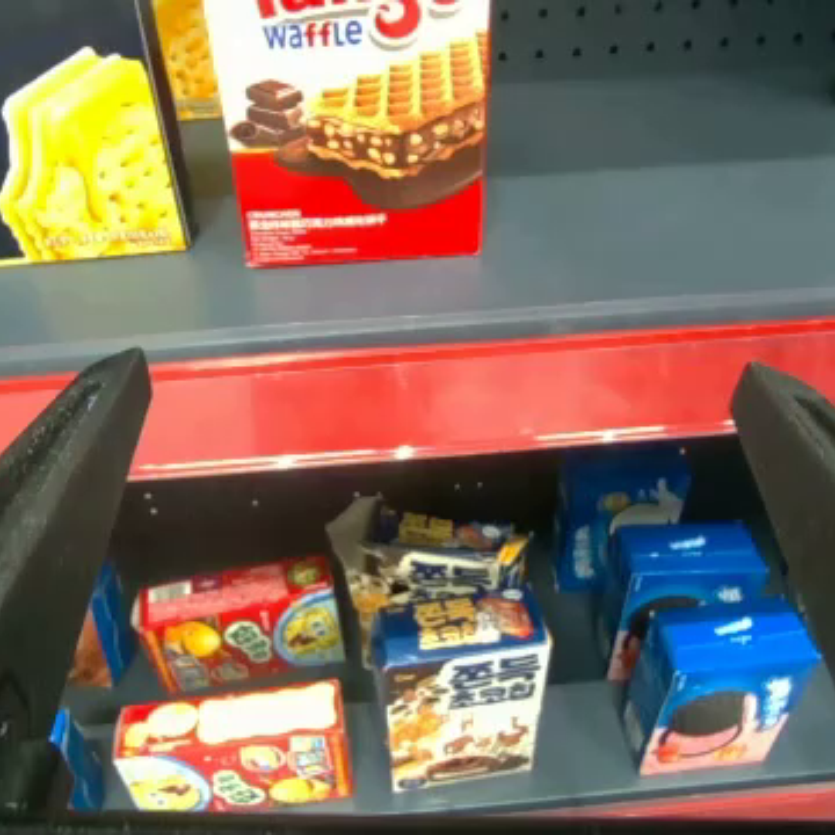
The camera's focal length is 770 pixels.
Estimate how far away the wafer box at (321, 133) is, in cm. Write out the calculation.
True size ≈ 9.4 cm
Opposite edges: (228, 133), (485, 133)
Size in the image = 485 − 228 = 257 px
Depth = focal length × true size ÷ size in the image = 770 × 9.4 ÷ 257 = 28.2 cm
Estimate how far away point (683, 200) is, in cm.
35.5
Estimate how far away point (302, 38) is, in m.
0.26
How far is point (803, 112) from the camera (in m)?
0.44
